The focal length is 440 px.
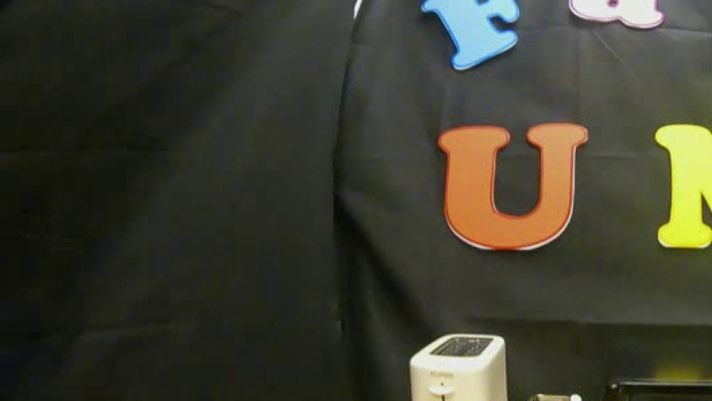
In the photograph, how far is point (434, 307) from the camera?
33.14 inches

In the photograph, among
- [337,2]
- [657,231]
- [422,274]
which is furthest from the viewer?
[337,2]

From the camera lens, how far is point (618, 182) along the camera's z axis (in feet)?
2.31

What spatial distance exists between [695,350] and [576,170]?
1.571 feet

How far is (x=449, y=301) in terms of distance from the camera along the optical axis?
827mm

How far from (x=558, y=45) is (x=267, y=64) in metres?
0.62

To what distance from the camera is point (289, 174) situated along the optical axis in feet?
2.97

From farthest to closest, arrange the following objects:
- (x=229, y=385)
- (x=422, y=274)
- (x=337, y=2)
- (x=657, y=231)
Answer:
(x=337, y=2), (x=422, y=274), (x=229, y=385), (x=657, y=231)

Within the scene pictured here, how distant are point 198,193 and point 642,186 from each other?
2.716 ft

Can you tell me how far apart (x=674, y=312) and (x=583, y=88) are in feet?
1.82

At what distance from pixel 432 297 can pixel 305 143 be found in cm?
46.0

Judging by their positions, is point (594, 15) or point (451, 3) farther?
point (451, 3)

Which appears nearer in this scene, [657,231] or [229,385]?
[657,231]

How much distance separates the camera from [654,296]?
0.61m

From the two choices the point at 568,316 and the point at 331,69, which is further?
the point at 331,69

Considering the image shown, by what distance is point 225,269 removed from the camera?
792 millimetres

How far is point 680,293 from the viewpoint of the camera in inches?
22.87

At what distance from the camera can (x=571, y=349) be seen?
0.67 meters

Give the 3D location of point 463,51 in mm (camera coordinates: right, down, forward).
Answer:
(211, -401, 952)

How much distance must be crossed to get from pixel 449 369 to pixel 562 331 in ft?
1.01

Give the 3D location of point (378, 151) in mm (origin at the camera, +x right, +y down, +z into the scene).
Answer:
(44, -121, 966)

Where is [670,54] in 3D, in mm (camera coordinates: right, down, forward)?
(606, -406, 708)

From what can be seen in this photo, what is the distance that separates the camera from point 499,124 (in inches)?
34.07
